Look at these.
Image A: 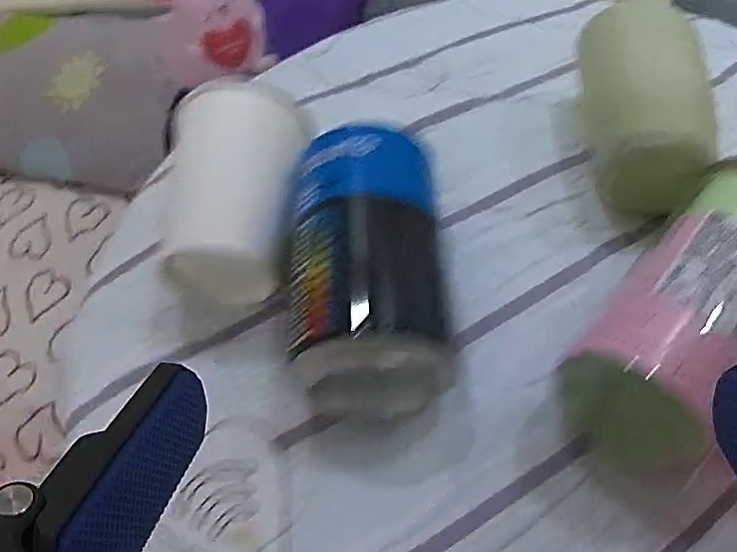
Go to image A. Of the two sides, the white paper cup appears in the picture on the left.
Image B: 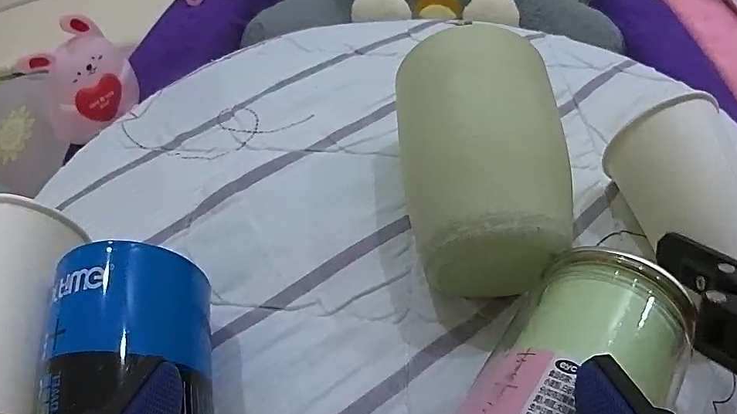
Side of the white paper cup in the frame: right.
